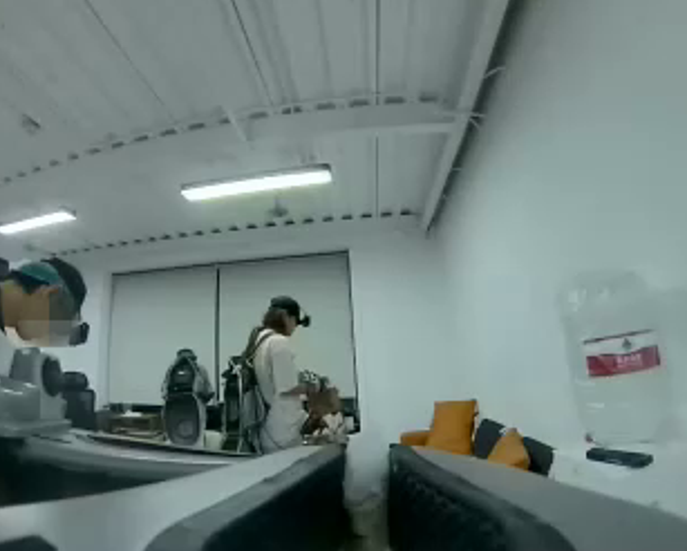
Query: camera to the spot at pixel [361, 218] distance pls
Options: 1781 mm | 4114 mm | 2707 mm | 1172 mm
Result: 4114 mm
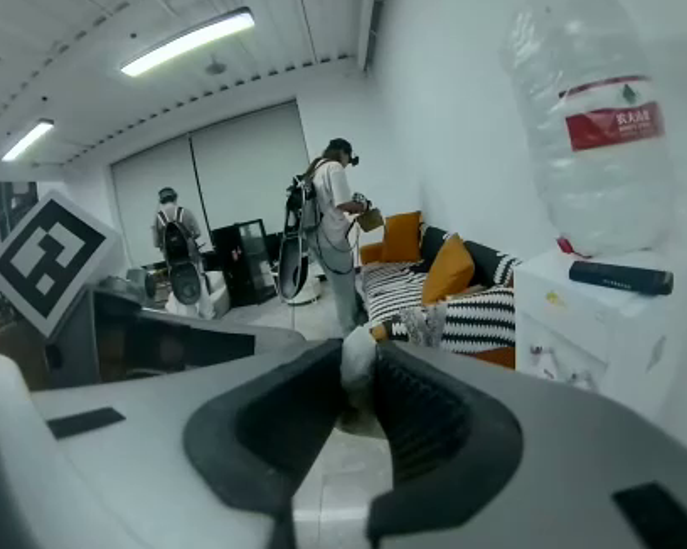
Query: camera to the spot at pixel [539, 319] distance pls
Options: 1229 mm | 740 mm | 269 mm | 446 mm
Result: 446 mm
